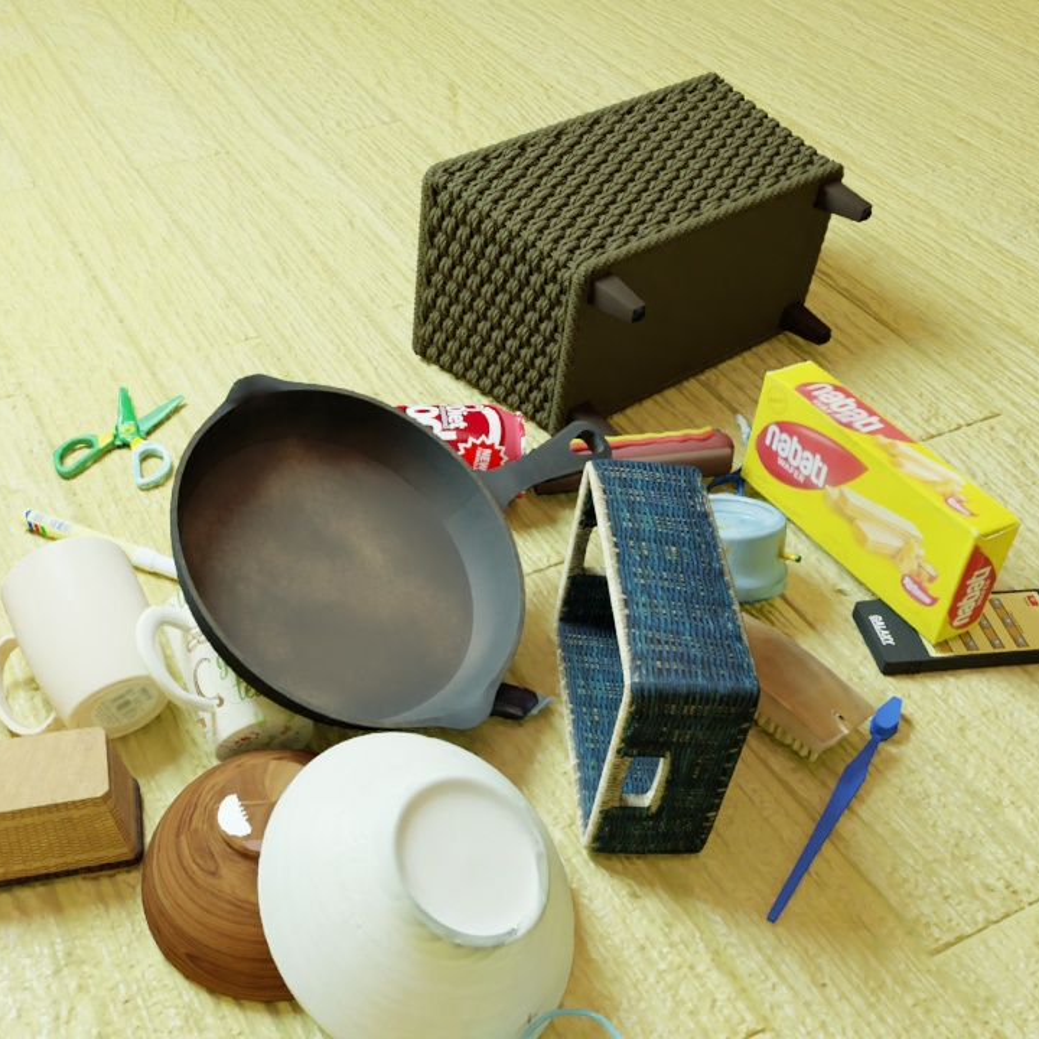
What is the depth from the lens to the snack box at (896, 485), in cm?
88.7
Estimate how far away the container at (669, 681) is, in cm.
75.8
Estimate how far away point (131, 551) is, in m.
0.909
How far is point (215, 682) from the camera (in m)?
0.729
